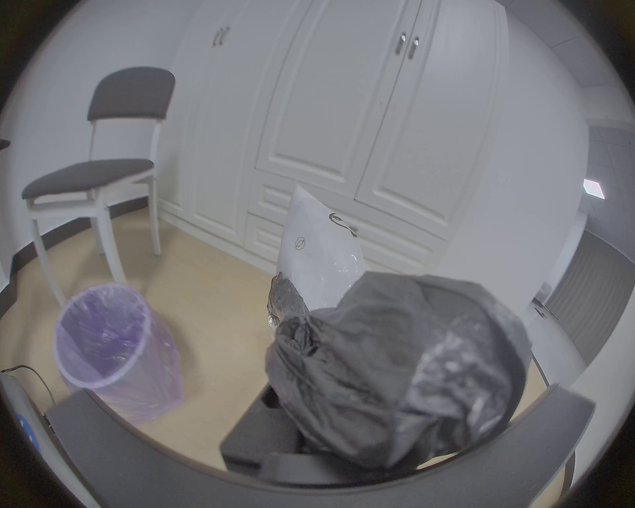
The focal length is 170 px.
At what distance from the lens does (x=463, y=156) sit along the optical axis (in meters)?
0.414

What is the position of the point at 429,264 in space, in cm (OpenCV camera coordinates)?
(43.1, 3.7, 58.9)

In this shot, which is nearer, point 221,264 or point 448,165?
point 448,165

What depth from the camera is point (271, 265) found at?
0.793 meters

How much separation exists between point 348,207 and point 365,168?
14.3 cm

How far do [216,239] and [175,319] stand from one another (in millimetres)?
480

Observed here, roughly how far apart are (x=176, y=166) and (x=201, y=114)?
0.310 metres

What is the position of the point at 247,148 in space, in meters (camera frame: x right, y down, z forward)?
(-0.272, -0.414, 0.578)

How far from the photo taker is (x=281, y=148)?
55.6 cm

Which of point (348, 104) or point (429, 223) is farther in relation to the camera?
point (429, 223)

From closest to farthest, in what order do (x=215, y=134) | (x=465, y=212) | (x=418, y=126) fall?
1. (x=418, y=126)
2. (x=465, y=212)
3. (x=215, y=134)

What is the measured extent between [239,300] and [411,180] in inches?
29.74

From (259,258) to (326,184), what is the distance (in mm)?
462

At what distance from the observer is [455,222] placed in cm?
50.8

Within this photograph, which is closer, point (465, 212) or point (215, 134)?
point (465, 212)

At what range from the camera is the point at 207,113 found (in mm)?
538

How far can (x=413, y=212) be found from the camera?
21.17 inches

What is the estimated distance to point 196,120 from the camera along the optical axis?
0.559 meters

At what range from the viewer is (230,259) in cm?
81.0

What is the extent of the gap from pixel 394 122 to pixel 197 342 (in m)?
0.920

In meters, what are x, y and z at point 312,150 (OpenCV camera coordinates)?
(-0.016, -0.358, 0.538)

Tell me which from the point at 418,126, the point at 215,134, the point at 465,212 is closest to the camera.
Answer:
the point at 418,126

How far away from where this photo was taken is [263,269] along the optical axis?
2.687ft
